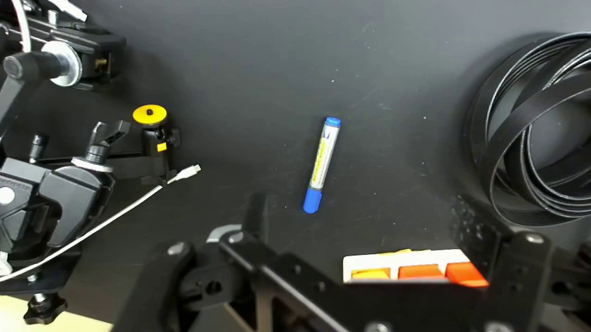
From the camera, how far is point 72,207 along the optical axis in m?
0.302

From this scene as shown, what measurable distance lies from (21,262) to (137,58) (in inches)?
9.62

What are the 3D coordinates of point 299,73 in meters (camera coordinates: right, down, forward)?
(0.003, -0.108, 0.387)

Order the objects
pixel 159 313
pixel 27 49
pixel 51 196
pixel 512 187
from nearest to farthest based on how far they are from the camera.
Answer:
pixel 159 313 < pixel 27 49 < pixel 51 196 < pixel 512 187

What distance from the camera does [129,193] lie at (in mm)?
446

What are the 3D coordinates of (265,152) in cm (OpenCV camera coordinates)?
(-4.0, -1.9, 42.6)

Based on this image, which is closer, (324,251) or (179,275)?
(179,275)

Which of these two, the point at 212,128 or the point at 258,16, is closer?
the point at 258,16

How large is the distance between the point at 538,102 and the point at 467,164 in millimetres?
127

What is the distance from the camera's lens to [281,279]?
88mm

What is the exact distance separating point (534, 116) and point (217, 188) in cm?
36.0

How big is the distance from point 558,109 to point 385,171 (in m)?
0.213

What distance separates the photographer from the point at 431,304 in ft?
0.287

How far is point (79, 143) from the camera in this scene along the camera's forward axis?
16.43 inches

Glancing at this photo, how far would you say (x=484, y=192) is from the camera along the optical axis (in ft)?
1.343

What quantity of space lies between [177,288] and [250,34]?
1.086 feet

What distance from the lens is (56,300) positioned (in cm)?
44.7

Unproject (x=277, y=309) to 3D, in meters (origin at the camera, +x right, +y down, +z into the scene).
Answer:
(-0.006, 0.041, 0.098)

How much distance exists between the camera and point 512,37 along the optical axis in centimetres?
37.3

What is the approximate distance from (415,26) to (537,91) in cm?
14.0

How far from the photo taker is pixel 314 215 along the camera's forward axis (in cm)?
46.3

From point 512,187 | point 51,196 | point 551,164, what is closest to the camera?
point 51,196

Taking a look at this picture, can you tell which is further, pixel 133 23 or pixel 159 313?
pixel 133 23
